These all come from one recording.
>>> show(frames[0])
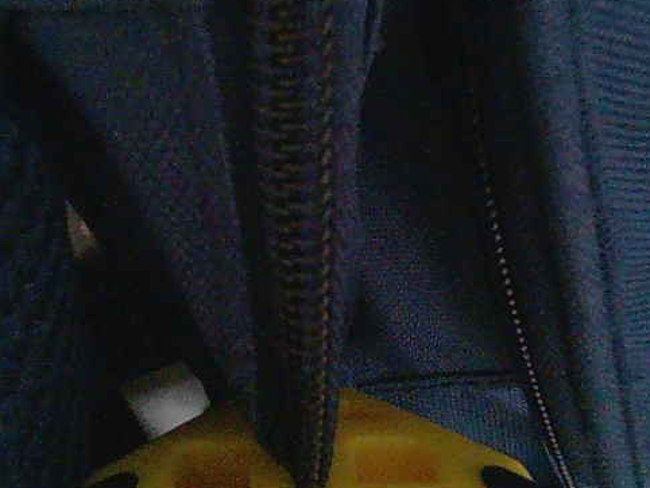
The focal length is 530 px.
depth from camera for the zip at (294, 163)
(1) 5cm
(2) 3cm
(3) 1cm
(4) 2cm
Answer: (1) 5cm
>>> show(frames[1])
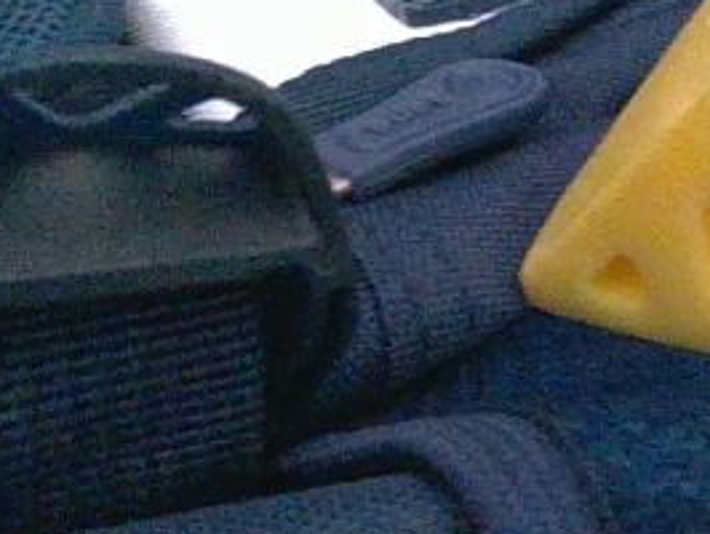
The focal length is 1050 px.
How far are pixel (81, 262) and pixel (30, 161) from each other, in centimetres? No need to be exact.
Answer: 1cm.
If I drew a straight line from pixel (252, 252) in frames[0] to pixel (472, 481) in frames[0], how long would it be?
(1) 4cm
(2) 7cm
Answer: (1) 4cm
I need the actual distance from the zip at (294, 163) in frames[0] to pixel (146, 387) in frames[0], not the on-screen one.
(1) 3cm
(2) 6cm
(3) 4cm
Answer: (2) 6cm
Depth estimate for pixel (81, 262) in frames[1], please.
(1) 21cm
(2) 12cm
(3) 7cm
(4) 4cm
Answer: (3) 7cm
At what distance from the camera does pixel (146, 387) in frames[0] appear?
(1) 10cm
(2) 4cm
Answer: (1) 10cm
